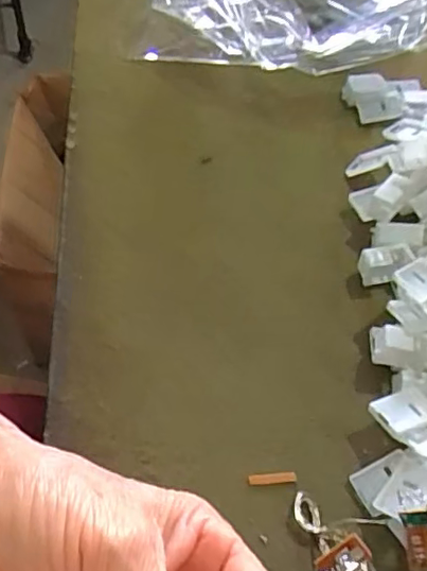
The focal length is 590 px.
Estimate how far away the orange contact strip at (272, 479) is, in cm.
27.1
